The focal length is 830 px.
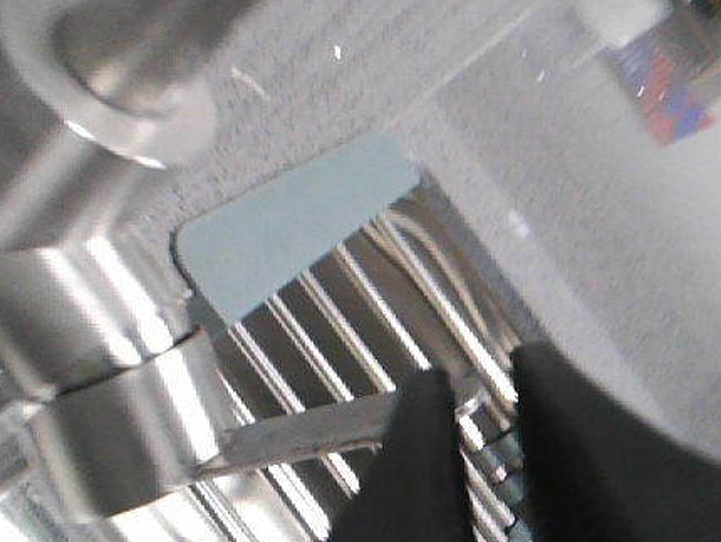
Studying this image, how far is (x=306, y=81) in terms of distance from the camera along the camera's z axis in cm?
38.5

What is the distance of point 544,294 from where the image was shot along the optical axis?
1.594 feet

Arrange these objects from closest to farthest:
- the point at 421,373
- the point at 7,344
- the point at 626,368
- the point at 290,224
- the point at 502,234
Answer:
1. the point at 421,373
2. the point at 7,344
3. the point at 290,224
4. the point at 502,234
5. the point at 626,368

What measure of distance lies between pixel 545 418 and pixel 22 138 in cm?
9.7

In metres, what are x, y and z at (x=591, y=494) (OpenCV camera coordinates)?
(0.021, 0.020, 0.075)

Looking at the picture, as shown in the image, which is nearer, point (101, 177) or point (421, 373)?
point (421, 373)

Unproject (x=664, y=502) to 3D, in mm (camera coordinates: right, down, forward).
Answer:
(25, 19, 68)

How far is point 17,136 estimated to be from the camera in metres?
0.139

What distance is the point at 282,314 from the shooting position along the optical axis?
0.302 meters

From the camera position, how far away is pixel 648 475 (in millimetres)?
73

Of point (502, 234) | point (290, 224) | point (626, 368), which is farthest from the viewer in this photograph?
point (626, 368)

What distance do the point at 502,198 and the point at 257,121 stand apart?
0.207 metres

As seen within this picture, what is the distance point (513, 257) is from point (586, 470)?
0.407m

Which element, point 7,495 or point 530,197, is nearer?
point 7,495

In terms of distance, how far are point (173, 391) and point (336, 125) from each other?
236mm

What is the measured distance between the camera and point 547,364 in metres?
0.105

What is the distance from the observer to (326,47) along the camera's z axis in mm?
414

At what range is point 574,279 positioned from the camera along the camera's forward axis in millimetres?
528

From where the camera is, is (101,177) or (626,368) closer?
(101,177)

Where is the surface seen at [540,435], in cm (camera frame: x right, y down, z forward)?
(2.1, 1.9, 9.6)

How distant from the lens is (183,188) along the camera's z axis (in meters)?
0.289
